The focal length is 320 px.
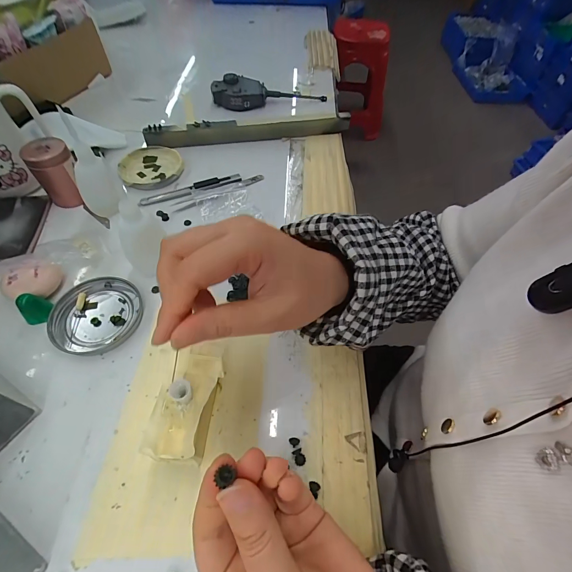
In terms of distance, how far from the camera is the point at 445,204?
7.435ft

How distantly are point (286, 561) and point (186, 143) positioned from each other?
18.91 inches

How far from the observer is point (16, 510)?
0.215m

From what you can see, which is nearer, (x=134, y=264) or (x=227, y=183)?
(x=134, y=264)

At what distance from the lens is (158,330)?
0.555 ft

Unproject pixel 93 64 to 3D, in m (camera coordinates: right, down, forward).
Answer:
(-0.331, -0.381, 0.543)

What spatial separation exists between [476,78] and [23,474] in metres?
2.941

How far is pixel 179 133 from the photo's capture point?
441 millimetres

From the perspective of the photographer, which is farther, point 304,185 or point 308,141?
point 308,141

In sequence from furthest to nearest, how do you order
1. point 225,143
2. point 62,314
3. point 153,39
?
point 153,39 → point 225,143 → point 62,314

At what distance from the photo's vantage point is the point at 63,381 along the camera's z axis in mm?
263

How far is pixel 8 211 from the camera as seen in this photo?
0.367m

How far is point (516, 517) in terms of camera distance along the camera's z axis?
0.161m

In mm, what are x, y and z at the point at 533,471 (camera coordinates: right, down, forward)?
(128, 96, 163)

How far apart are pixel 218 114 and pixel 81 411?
19.37 inches

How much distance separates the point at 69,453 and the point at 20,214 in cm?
28.4

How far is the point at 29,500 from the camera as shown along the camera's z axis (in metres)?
0.218

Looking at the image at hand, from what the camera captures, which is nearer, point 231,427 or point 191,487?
point 191,487

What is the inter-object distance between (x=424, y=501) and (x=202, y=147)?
1.633 ft

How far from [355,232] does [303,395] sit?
0.140 metres

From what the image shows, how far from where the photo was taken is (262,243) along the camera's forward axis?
17.4cm

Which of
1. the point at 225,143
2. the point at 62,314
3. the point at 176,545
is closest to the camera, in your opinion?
the point at 176,545

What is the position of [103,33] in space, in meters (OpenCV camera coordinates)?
(-0.382, -0.529, 0.660)
